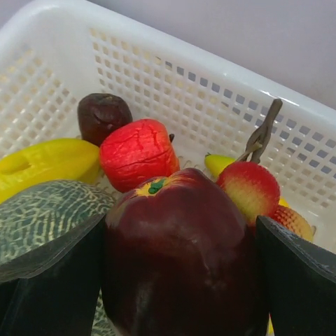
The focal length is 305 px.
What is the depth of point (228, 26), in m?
0.259
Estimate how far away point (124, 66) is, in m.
0.262
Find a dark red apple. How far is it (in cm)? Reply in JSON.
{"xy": [179, 273], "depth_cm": 10.7}
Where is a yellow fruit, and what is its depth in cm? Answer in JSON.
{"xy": [42, 164], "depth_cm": 24.5}
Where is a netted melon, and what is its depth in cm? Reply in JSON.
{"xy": [25, 220], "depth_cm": 16.8}
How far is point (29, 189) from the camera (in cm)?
19.0
